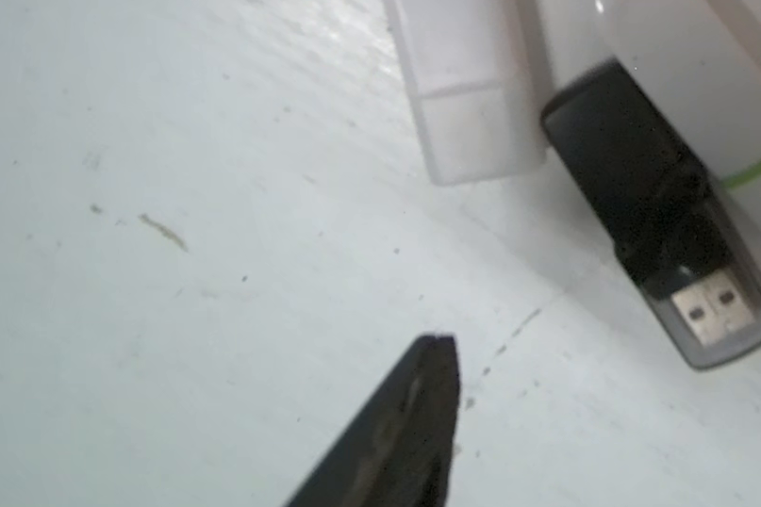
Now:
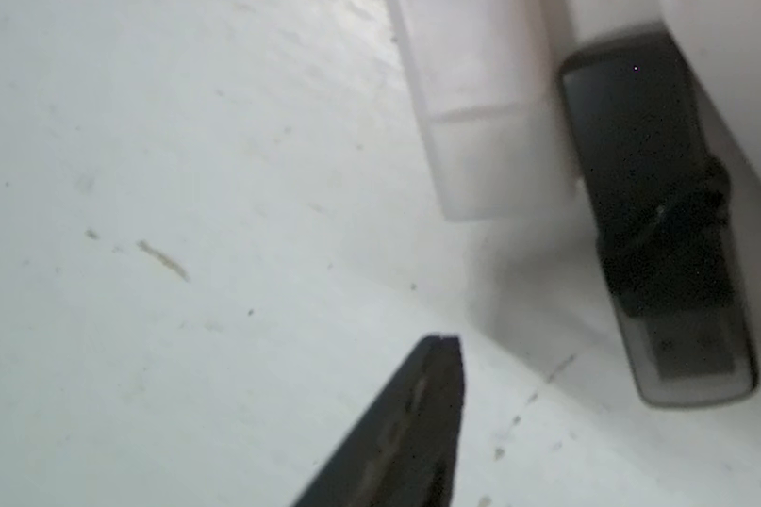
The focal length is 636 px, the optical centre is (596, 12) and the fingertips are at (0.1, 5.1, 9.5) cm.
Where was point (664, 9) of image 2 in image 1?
[598, 24]
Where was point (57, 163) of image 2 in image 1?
[65, 142]
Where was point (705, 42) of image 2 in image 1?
[635, 49]
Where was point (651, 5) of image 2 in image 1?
[592, 20]
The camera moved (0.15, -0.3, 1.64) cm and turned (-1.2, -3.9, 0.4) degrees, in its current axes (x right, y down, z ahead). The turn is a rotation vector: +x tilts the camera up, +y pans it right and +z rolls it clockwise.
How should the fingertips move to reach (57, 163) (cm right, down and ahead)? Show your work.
Same point in image 1: (65, 142)
Lens distortion: small
Corrected for the turn = (65, 142) rotated by (1.2, 3.9, -0.4) degrees = (137, 125)
Disparity in x = 137 - 57 = 80 px
Pixels from centre = 137 - 596 = -459 px
Depth = (focal length * move right - pixels from centre * move ahead) / disparity = (636 * 0.15 - (-459) * 1.64) / 80 = (95.4 - (-752.76)) / 80 = 848.16 / 80 = 10.6 cm
Right of the camera = (x - centre x) * depth / focal length = (57 - 596) * 10.6 / 636 = -9.0 cm
Down from the camera = (y - centre y) * depth / focal length = (163 - 12) * 10.6 / 636 = 2.5 cm
Offset = (right, down, depth) - fingertips = (-9.0, 2.5, 10.6) - (0.1, 5.1, 9.5) = (-9.1, -2.6, 1.1) cm
Would closing now pinch that exact spot? no
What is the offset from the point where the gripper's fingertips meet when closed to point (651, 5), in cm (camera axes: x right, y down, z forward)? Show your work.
Same point in image 1: (592, 20)
Lens distortion: small, but non-square pixels can throw off triangulation
Estimated depth ~ 8.6 cm
Right of the camera = (x - centre x) * depth / focal length = (651 - 596) * 8.6 / 636 = 0.7 cm
Down from the camera = (y - centre y) * depth / focal length = (5 - 12) * 8.6 / 636 = -0.1 cm
Offset = (right, down, depth) - fingertips = (0.7, -0.1, 8.6) - (0.1, 5.1, 9.5) = (0.6, -5.2, -0.9) cm
Would closing now pinch that exact spot? no
